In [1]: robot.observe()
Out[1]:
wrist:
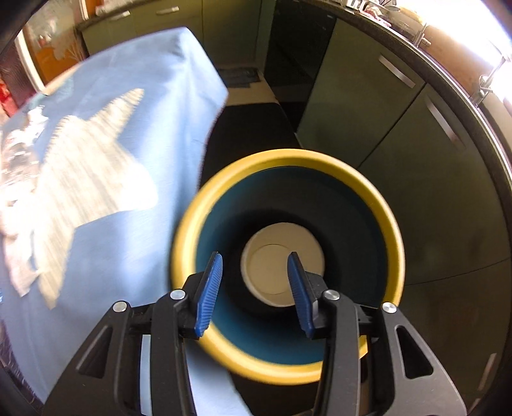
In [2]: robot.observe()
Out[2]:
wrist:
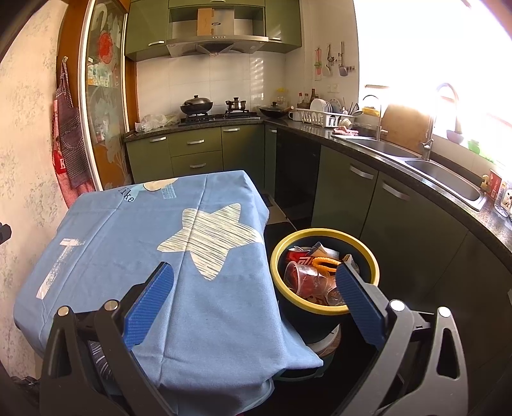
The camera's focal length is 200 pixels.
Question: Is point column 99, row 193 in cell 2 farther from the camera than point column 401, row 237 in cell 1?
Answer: yes

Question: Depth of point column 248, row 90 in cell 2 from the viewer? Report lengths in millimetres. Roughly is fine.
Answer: 1915

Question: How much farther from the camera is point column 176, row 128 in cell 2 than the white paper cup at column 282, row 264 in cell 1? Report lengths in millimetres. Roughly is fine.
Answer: 1190

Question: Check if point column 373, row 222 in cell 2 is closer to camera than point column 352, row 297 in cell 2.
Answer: no

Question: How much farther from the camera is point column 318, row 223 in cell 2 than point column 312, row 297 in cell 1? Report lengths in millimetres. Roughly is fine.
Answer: 1034

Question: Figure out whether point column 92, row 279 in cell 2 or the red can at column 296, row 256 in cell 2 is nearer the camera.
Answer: point column 92, row 279 in cell 2

